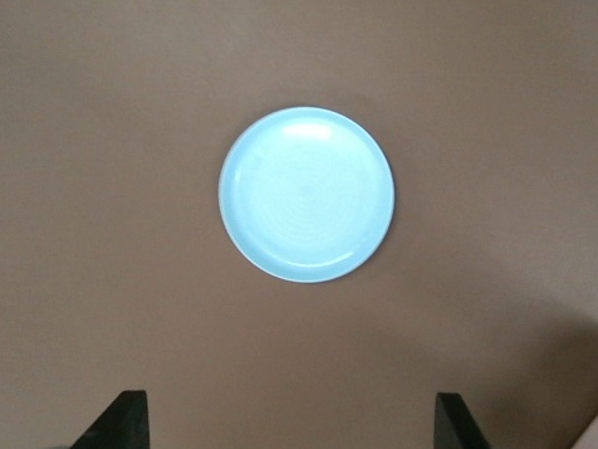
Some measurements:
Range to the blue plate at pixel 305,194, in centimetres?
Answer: 54
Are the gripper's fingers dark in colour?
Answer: Yes, the gripper's fingers are black.
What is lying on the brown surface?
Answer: A round light blue plate is lying on the brown surface.
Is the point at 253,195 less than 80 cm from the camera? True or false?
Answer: true
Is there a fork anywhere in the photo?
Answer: No, there is no fork in view.
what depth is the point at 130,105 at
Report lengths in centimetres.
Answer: 56
